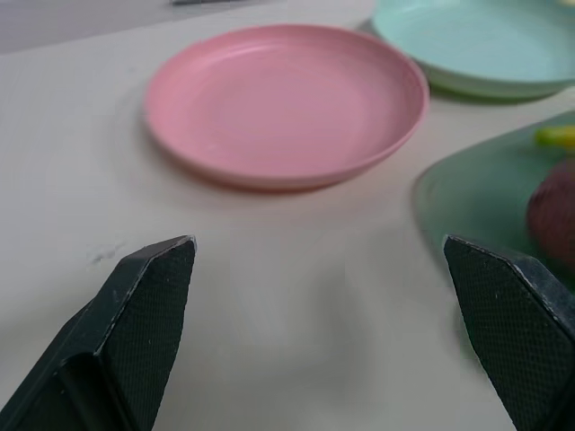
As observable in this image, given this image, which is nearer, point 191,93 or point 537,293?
point 537,293

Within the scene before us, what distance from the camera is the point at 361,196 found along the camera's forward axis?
21.2 cm

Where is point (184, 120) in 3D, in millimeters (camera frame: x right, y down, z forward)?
(-74, -69, 253)

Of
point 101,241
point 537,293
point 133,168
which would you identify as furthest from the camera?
point 133,168

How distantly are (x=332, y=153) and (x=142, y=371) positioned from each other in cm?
19.0

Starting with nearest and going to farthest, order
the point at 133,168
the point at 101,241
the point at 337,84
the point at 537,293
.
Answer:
the point at 537,293 < the point at 101,241 < the point at 133,168 < the point at 337,84

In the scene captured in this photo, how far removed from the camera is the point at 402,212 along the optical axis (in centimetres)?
20.2

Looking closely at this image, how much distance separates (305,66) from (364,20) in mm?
118

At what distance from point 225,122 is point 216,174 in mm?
65

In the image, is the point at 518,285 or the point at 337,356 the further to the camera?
the point at 337,356

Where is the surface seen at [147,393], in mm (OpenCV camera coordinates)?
(-27, 34, 68)

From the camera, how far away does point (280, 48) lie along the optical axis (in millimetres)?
318

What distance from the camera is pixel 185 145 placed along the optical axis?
23.3 centimetres

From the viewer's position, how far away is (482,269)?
0.270ft

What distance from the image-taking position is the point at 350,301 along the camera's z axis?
164 mm

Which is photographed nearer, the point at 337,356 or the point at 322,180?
the point at 337,356

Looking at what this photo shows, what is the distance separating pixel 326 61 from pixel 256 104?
8.3cm

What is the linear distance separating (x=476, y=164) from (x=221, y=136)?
0.551 feet

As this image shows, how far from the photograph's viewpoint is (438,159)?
0.229 metres

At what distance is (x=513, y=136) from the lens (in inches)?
9.36

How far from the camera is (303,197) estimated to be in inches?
8.45

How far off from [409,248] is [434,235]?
0.017m

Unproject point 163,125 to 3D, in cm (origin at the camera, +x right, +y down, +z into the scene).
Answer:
(-8.4, -6.2, 23.8)
